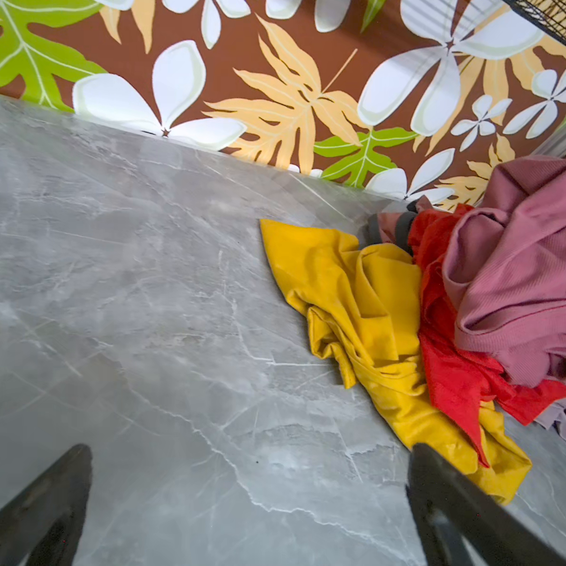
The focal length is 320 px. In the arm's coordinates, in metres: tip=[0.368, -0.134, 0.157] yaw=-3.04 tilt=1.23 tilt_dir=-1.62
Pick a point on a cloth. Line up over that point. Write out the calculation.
Cloth: pixel (548, 288)
Spot straight below the gripper: (152, 532)
Error right in the image ≈ 0.264 m
Error up in the image ≈ 0.143 m
Image right, in the arm's axes = (cos(yaw), sin(yaw)) = (cos(-3.04), sin(-3.04)) = (-0.995, -0.101)
Image up, in the arm's axes = (-sin(yaw), cos(yaw)) = (0.101, -0.995)
Move = error right × image right + error up × image up = 0.264 × (-0.995, -0.101) + 0.143 × (0.101, -0.995) = (-0.248, -0.169) m
Goal = tip + move = (0.368, -0.134) + (-0.248, -0.169) = (0.120, -0.303) m
Distance to move = √((-0.248)² + (-0.169)²) = 0.300 m
Lined up to begin with (within 0.02 m)? 0.300 ≥ 0.02, so no
